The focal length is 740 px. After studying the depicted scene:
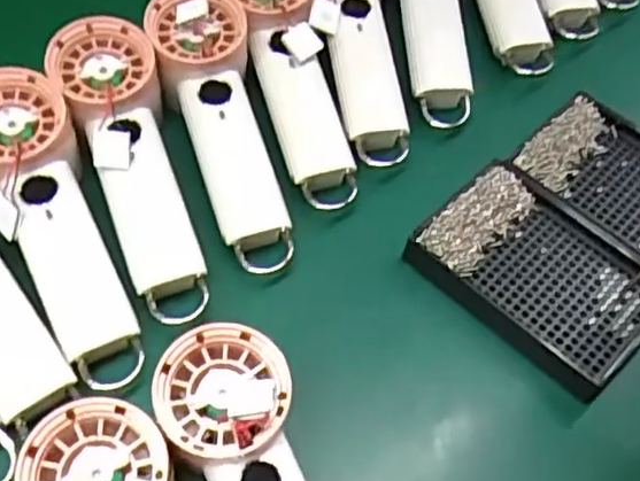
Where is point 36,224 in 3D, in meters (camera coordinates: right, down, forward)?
(-0.156, -0.008, 0.409)

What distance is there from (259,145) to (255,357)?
15.7 cm

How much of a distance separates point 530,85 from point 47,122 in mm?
330

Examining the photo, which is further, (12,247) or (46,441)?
(12,247)

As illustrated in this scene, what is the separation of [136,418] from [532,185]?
0.928 feet

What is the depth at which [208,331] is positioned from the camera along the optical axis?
34.9 centimetres

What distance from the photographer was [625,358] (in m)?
0.404

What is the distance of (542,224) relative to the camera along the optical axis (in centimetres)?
45.5

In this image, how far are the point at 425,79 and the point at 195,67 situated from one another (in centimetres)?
22.9

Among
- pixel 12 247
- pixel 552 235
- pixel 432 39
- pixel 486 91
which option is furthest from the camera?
pixel 432 39

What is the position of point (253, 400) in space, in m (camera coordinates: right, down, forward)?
(-0.031, 0.075, 0.343)

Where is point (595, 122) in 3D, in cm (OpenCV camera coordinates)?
(18.7, -8.0, 50.0)

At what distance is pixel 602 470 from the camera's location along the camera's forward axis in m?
0.402

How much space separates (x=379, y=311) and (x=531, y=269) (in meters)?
0.095

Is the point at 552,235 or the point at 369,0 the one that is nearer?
the point at 552,235

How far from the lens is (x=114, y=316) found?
0.400 m

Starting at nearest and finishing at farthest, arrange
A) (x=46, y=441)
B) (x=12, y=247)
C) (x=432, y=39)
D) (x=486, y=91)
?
1. (x=46, y=441)
2. (x=12, y=247)
3. (x=486, y=91)
4. (x=432, y=39)

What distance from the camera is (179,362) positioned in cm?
34.7

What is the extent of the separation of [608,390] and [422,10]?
0.309 m

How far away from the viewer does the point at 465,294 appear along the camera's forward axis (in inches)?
16.78

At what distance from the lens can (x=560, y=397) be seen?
0.419 m

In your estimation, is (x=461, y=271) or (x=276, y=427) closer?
(x=276, y=427)

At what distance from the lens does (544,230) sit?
453mm
